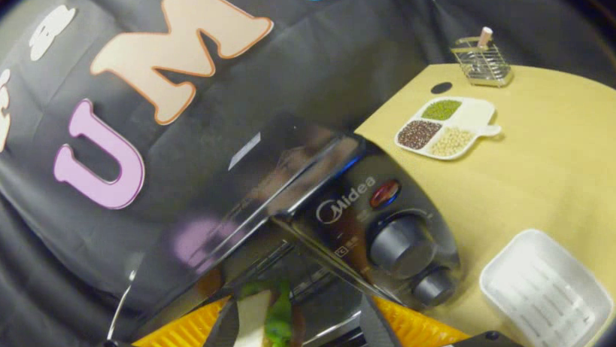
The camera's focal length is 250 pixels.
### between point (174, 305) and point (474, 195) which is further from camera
point (474, 195)

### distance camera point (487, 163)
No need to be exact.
25 cm

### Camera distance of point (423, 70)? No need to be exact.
59 cm

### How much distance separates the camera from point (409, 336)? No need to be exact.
8 cm

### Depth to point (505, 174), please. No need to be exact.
22 cm

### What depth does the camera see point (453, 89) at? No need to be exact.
42 cm

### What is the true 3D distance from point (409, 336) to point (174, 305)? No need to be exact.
13 cm

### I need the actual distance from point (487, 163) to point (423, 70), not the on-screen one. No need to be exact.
48 cm

